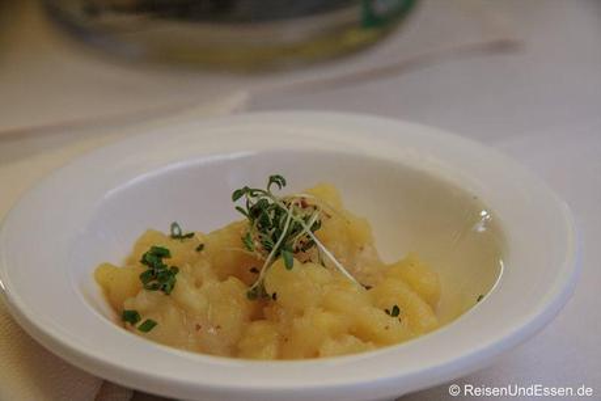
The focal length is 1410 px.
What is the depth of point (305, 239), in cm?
42.9
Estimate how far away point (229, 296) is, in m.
0.412
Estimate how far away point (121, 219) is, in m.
0.465
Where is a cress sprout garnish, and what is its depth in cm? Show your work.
Location: (282, 228)
Endpoints: (248, 186), (356, 283)
Span in pixels = √((356 - 248)² + (283 - 186)²) = 145 px
Actual span ≈ 4.4 cm
Depth = focal length · actual span / span in pixels = 1410 · 4.4 / 145 = 42.8 cm
